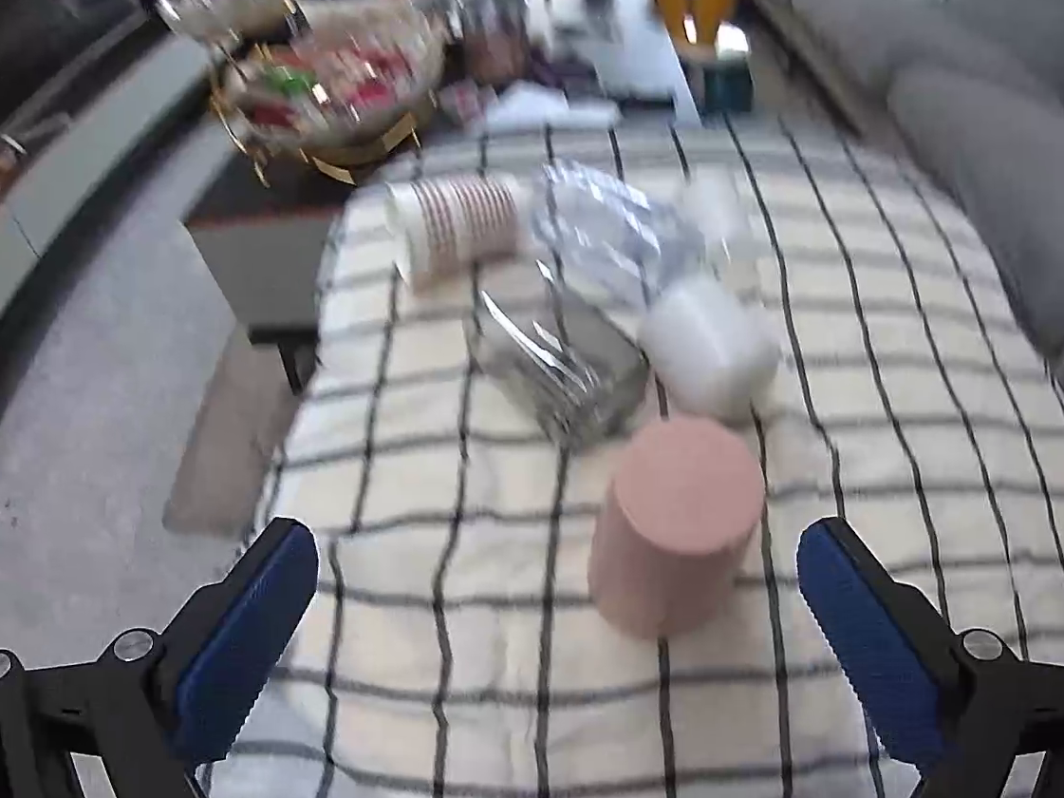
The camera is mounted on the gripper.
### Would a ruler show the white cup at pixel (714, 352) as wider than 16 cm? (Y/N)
N

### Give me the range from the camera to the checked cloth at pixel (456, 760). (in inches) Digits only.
9.1

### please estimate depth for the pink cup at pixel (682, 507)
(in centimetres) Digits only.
21.4

